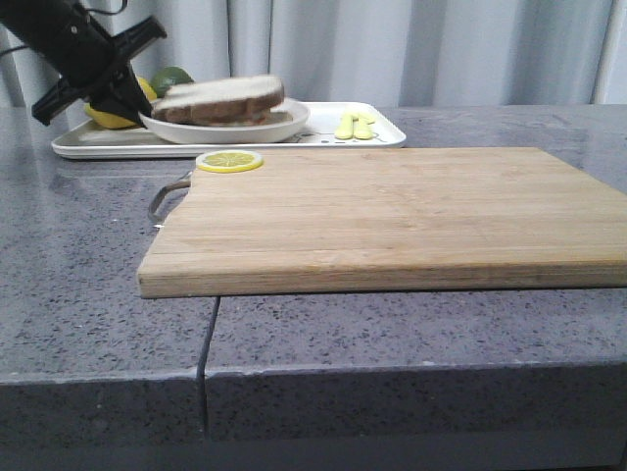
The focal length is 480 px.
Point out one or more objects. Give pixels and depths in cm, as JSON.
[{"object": "yellow plastic fork", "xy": [343, 131], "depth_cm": 56.3}]
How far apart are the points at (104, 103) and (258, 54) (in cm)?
31.9
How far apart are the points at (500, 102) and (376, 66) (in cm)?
21.9
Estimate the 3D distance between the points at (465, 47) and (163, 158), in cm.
58.3
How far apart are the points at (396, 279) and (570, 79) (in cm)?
72.0
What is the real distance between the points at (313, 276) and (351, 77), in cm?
64.6
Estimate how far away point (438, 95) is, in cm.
87.3
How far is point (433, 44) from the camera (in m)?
0.840
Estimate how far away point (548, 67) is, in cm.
84.4
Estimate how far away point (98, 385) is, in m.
0.202
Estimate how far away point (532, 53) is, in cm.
86.9
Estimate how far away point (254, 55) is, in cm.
75.7
